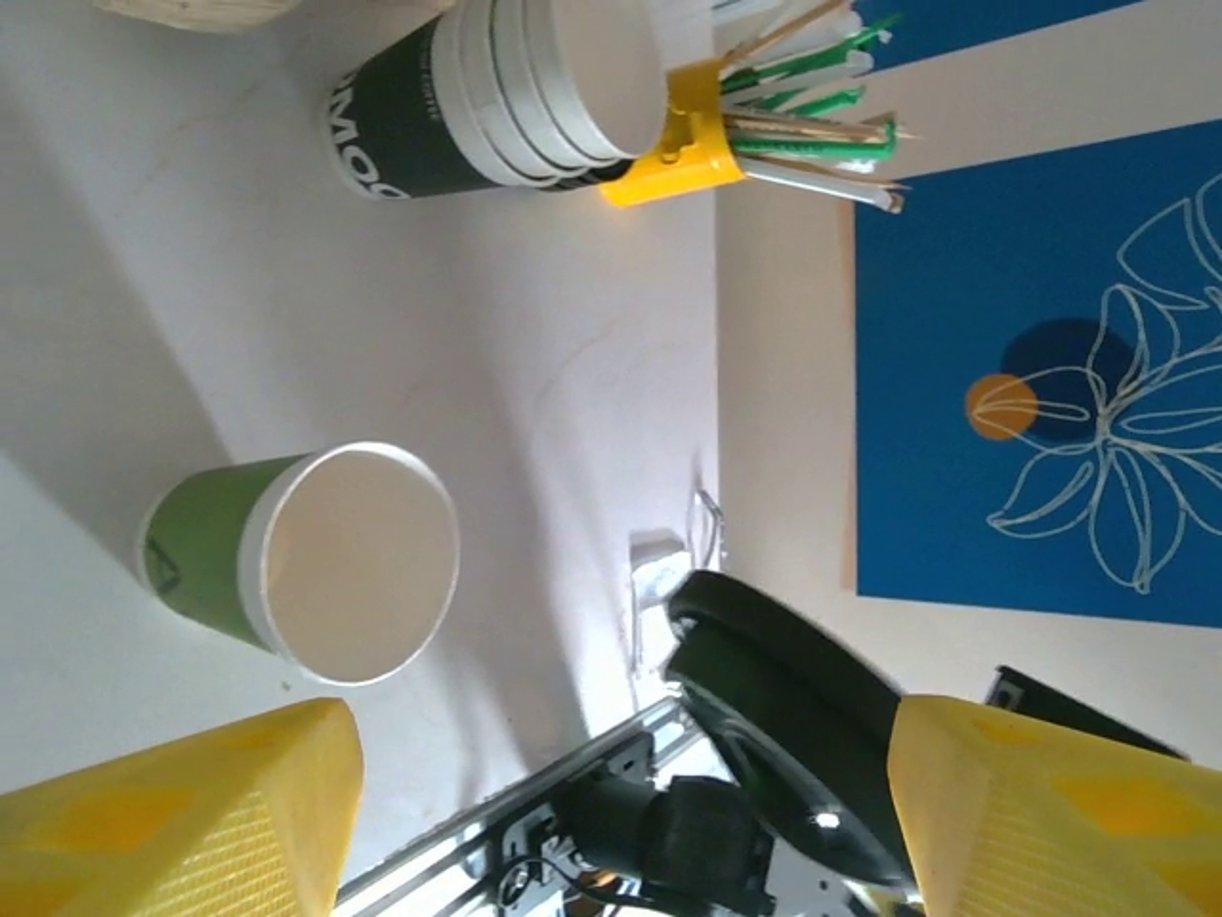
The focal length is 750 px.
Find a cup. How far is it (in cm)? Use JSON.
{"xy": [319, 558], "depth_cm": 28.6}
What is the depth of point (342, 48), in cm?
38.9
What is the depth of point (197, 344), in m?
0.33
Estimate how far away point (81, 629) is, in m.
0.29
